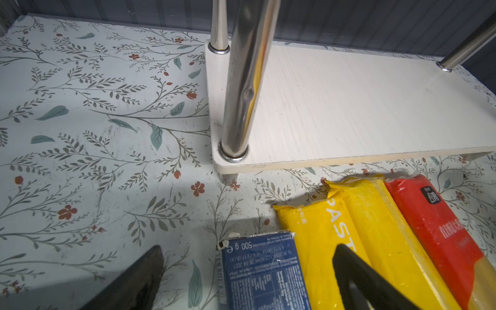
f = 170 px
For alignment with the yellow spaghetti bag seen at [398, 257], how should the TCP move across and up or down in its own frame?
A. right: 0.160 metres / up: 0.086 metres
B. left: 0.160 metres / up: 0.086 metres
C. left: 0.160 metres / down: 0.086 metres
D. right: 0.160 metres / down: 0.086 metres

D.

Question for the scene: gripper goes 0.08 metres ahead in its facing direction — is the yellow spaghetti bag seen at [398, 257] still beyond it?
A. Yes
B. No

B.

